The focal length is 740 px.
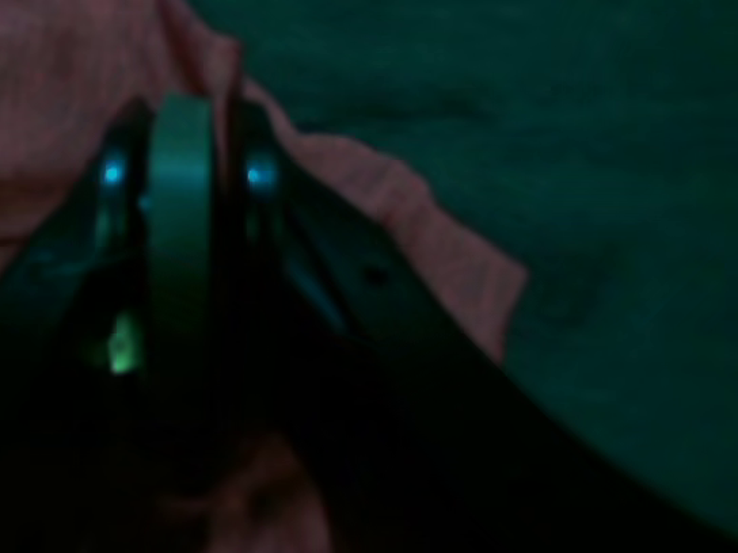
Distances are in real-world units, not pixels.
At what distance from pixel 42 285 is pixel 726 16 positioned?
11.9cm

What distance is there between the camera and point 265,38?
11.6cm

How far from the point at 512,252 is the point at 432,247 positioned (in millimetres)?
14

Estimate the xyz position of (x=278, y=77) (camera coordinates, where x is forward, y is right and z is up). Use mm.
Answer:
(118, -15, 32)

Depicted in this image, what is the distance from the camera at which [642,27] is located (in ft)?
0.43

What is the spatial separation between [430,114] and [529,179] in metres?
0.02

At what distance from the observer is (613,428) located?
0.14 meters

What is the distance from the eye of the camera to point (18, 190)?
106 millimetres

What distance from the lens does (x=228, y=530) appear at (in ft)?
0.39

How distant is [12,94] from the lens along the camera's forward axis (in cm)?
10.7

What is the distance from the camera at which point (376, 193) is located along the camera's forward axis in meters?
0.12

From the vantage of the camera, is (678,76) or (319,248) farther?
(678,76)

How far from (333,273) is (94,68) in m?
0.06

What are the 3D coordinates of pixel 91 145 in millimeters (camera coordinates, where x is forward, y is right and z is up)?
(110, -43, 20)

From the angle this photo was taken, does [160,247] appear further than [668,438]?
No

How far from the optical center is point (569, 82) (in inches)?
5.11

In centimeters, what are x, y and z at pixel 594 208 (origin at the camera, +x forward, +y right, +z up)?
(13.5, 3.6, 1.2)

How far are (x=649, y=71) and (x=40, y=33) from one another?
100 millimetres

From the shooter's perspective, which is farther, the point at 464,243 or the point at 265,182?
the point at 464,243

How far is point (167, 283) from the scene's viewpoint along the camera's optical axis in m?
0.09

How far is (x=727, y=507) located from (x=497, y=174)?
74mm
